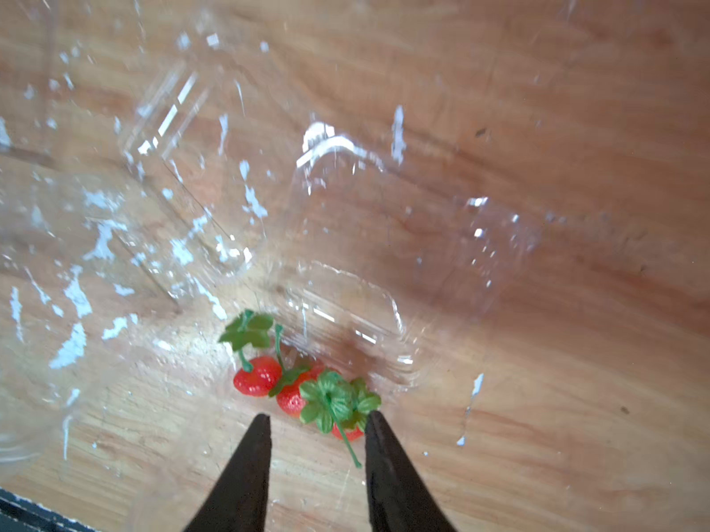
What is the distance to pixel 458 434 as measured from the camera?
0.185 m

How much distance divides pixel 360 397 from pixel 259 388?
5.3 cm

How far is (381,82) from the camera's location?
16.8 cm

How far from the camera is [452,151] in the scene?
172mm

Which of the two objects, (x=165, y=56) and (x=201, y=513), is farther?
(x=165, y=56)

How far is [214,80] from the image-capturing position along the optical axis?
0.545 ft

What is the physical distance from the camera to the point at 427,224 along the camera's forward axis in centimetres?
17.5

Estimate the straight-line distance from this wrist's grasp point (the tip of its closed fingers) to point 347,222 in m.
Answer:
0.108

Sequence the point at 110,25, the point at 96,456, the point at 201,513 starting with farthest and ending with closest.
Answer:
the point at 96,456 > the point at 110,25 > the point at 201,513

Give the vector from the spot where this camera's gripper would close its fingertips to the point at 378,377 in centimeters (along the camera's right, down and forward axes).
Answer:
(2.4, 1.3, 8.6)

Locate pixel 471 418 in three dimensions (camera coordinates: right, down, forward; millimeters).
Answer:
(66, 83, 184)

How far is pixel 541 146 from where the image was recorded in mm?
172

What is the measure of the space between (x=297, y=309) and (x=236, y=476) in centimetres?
11.3

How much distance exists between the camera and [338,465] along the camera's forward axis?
0.186m

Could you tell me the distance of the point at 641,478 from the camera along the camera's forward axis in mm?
188

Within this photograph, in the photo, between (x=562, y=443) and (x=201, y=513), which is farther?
(x=562, y=443)

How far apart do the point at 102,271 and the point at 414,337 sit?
0.200 meters

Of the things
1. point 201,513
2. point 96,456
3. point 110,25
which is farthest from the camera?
point 96,456

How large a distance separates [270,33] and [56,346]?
23.2 centimetres

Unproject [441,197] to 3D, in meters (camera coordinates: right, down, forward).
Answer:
(0.047, -0.036, 0.174)

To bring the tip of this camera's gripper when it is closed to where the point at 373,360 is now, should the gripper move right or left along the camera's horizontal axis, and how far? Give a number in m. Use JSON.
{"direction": "right", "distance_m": 0.021}

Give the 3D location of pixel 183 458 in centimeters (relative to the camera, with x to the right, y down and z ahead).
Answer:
(-11.3, 11.8, 18.5)

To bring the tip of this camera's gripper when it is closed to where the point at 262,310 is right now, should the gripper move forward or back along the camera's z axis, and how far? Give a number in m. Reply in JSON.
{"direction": "forward", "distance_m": 0.082}

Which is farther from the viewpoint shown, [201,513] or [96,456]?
[96,456]

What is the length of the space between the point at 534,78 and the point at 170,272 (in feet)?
0.760

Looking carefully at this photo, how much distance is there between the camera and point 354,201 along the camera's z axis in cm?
17.3

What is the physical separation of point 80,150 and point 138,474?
201mm
